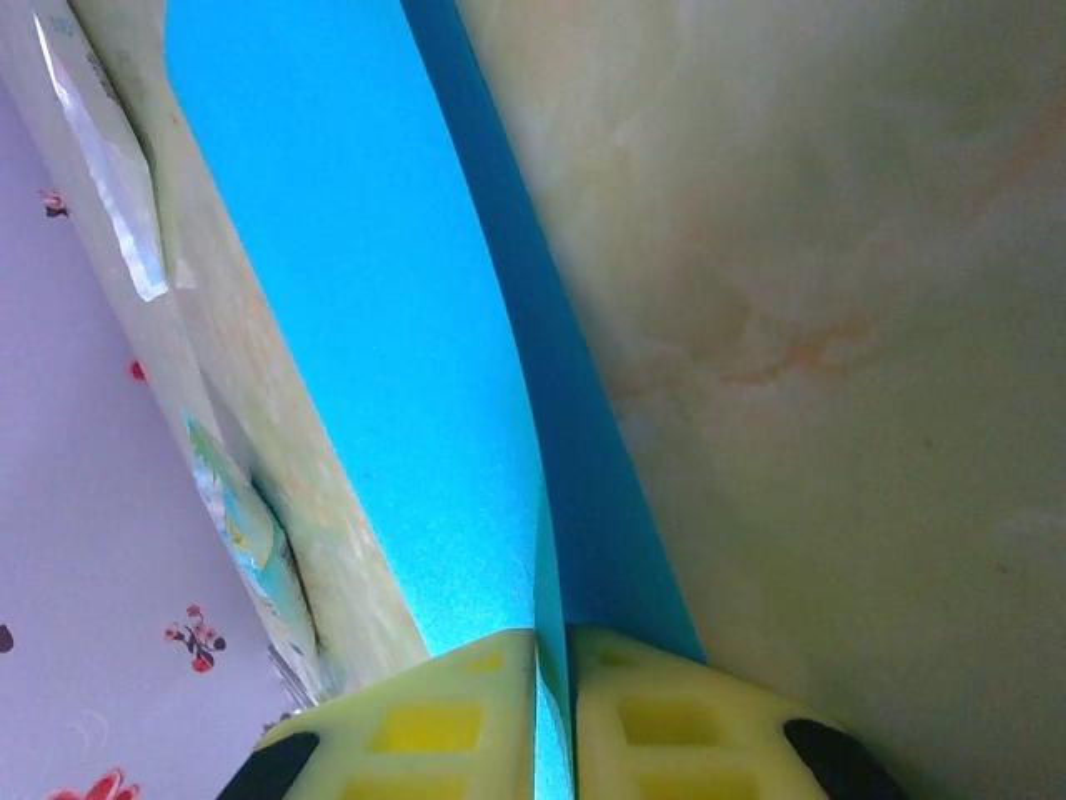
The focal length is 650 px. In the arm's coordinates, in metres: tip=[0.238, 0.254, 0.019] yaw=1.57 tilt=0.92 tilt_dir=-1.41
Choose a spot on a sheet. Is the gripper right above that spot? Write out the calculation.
Sheet: pixel (367, 302)
Going straight down, the gripper lands at: (589, 627)
Offset right in the picture ≈ -0.046 m
Offset up in the picture ≈ 0.039 m
Picture right, in the arm's axes = (cos(yaw), sin(yaw)) = (cos(1.57), sin(1.57)) = (0.001, 1.000)
Picture up, in the arm's axes = (-sin(yaw), cos(yaw)) = (-1.000, 0.001)
Move = offset right × picture right + offset up × picture up = -0.046 × (0.001, 1.000) + 0.039 × (-1.000, 0.001) = (-0.039, -0.046) m
Goal = tip + move = (0.238, 0.254) + (-0.039, -0.046) = (0.199, 0.208) m
Length of the move = √((-0.039)² + (-0.046)²) = 0.060 m
Lined up (within 0.02 m)? 0.060 ≥ 0.02, so no
